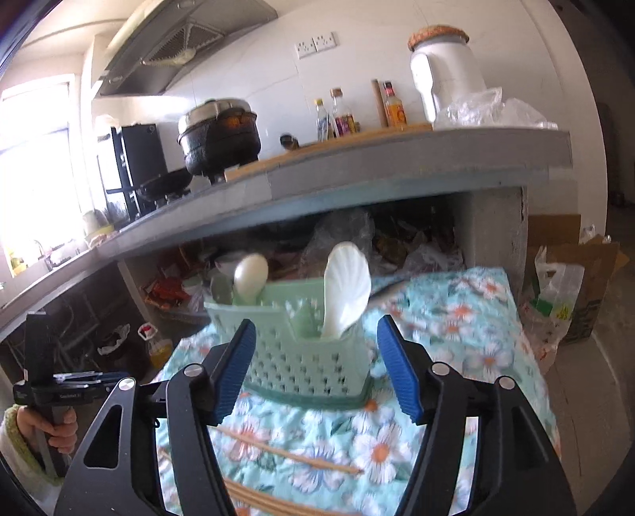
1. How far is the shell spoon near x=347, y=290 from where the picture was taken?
That's 225 mm.
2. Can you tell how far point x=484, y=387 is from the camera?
Looks like 63 mm.
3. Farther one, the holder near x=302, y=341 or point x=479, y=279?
Farther: point x=479, y=279
